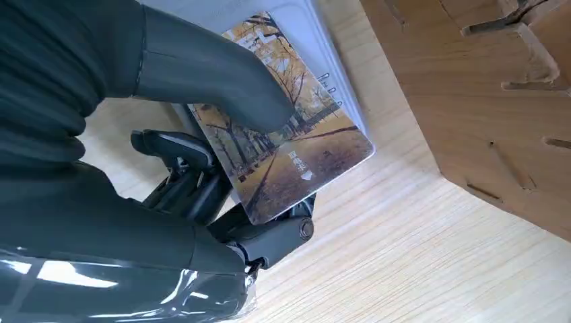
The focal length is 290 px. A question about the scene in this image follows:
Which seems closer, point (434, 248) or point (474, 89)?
point (474, 89)

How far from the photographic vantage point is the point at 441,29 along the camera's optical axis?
136mm

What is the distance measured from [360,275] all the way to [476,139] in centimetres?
12.7

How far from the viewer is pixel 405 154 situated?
7.94 inches

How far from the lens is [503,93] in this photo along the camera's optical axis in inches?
4.75

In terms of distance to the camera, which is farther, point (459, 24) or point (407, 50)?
point (407, 50)

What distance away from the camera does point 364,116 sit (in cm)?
19.2

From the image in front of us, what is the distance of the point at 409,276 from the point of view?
227 millimetres

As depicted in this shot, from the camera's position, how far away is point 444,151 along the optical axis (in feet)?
0.62

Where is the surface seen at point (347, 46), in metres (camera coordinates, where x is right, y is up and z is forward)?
(0.039, 0.074, 0.184)

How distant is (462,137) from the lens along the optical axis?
0.16 m

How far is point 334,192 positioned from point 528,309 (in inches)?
8.77

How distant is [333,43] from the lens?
0.18 meters

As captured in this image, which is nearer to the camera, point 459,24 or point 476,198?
point 459,24

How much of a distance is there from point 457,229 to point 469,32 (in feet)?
0.51

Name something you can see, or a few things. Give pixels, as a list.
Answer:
- photo-printed card (285,158)

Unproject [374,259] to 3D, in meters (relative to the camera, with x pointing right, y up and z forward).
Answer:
(0.067, -0.072, 0.219)

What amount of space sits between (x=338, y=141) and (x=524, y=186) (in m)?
0.09
